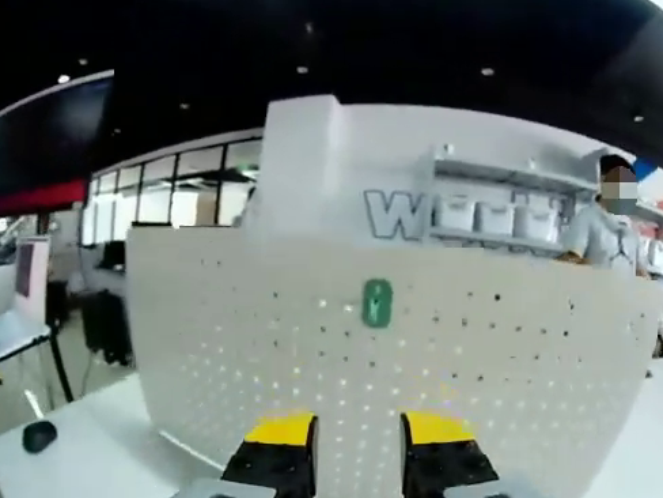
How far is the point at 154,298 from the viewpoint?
0.356 m

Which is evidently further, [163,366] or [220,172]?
[220,172]

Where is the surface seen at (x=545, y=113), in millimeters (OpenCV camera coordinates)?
(2014, -1408, 2010)

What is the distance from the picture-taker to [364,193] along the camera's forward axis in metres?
2.797

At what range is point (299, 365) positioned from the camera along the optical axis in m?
0.278

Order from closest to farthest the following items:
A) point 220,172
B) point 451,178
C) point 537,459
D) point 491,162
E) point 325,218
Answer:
point 537,459, point 491,162, point 451,178, point 325,218, point 220,172

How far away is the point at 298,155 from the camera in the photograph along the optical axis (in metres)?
2.774

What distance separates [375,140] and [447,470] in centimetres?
296.3

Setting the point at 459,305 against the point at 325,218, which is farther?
the point at 325,218

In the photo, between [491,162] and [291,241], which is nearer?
[291,241]

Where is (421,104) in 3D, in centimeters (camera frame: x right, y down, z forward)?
(87.4, -150.1, 257.5)

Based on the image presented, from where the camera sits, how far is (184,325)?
13.16 inches

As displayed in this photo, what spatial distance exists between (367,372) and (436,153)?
208.0 cm

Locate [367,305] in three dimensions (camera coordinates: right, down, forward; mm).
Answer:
(32, 50, 253)

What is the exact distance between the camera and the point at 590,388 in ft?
0.577

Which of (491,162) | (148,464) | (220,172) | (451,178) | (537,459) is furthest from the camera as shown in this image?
(220,172)

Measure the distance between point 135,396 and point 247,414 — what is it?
0.408 meters

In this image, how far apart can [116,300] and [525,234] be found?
133.56 inches

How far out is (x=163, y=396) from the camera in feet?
1.212

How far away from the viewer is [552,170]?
2.152 m

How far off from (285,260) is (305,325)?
6.6 cm

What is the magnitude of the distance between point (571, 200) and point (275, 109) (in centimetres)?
321.4

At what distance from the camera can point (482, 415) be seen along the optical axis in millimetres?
216
